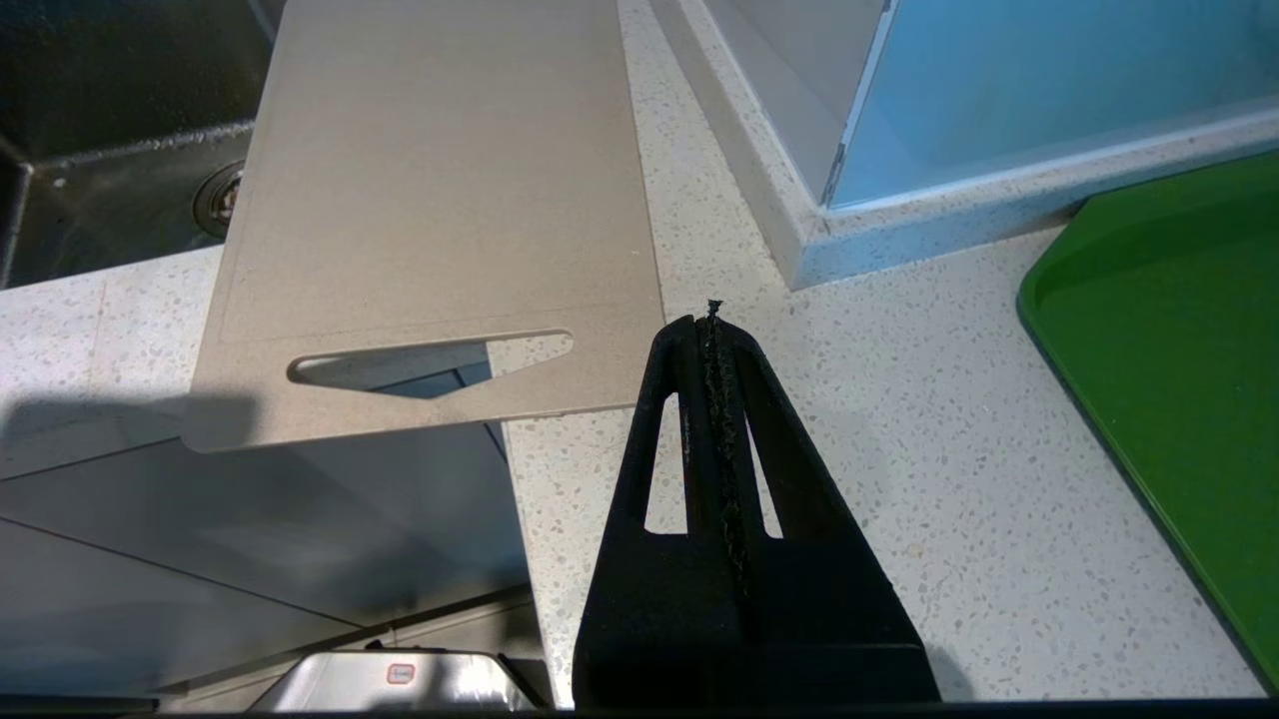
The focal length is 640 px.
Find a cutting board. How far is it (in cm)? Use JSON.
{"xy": [442, 218], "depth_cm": 40.0}
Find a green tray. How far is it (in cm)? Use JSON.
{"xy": [1147, 298], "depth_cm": 37.4}
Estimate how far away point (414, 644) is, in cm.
117.0
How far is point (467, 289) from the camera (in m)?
0.38
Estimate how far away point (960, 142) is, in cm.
32.4
